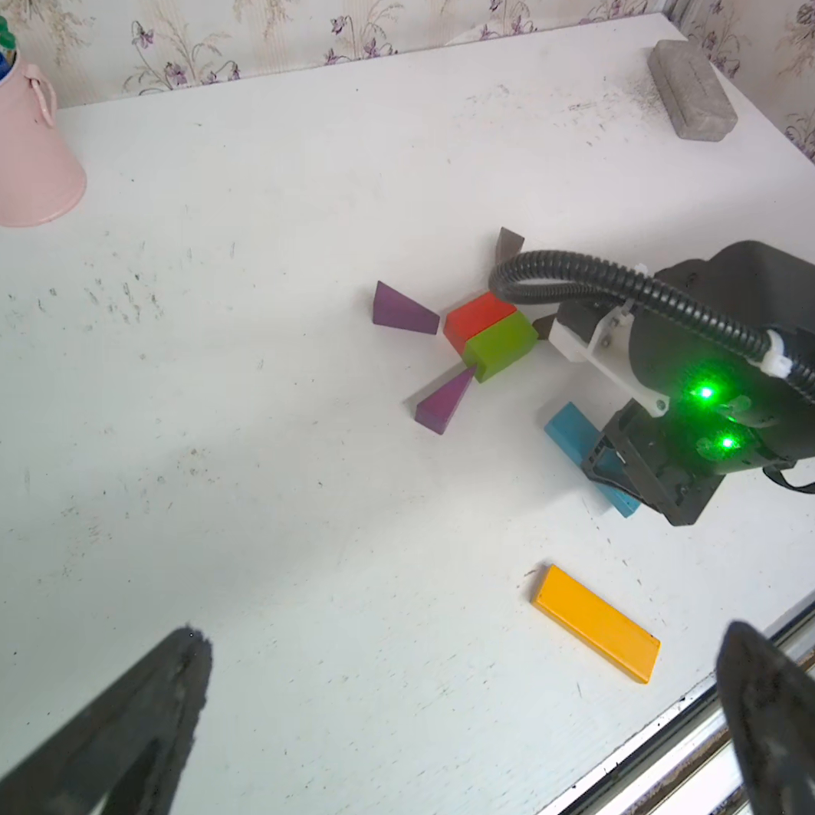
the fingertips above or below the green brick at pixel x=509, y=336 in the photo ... below
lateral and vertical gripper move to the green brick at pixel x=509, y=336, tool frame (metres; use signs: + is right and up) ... [+0.041, -0.099]
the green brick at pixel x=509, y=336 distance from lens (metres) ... 0.451
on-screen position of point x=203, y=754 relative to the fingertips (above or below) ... below
